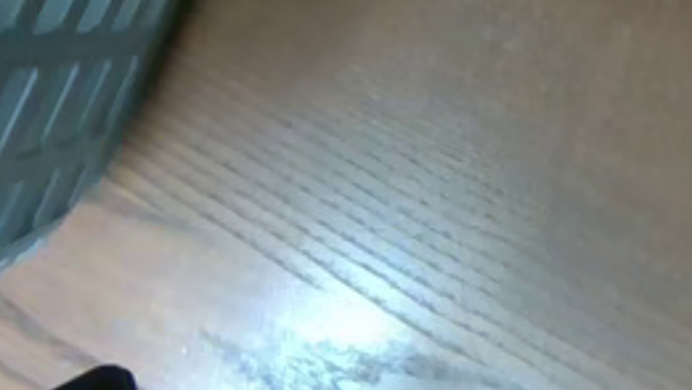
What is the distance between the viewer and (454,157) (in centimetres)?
33.5

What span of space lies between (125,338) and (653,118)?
22.6 centimetres

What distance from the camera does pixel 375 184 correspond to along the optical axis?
13.54 inches

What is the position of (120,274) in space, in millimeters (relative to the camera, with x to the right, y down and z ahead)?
(-85, 30, 373)

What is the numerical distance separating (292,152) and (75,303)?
107mm

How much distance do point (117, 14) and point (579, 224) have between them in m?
0.178

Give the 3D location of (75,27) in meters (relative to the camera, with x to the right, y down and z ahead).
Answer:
(-0.070, -0.045, 0.248)

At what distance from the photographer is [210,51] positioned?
1.152 ft

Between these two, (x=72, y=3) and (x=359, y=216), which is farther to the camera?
(x=359, y=216)

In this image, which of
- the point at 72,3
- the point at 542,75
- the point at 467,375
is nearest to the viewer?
the point at 72,3

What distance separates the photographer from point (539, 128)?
32.6cm

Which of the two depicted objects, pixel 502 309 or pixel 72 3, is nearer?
pixel 72 3

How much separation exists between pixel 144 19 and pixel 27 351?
0.520 ft

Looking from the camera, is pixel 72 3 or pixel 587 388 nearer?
pixel 72 3

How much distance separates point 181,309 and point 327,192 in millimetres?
75

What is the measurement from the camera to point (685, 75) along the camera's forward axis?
31.0cm

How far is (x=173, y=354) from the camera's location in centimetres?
37.4

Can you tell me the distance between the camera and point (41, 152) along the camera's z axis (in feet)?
0.893

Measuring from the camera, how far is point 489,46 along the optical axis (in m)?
0.326

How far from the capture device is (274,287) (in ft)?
1.181

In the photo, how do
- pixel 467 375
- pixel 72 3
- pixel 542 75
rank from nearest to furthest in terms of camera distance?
1. pixel 72 3
2. pixel 542 75
3. pixel 467 375

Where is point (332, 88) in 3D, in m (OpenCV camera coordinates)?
(-0.004, -0.041, 0.342)

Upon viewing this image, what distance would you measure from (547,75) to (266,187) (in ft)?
0.387
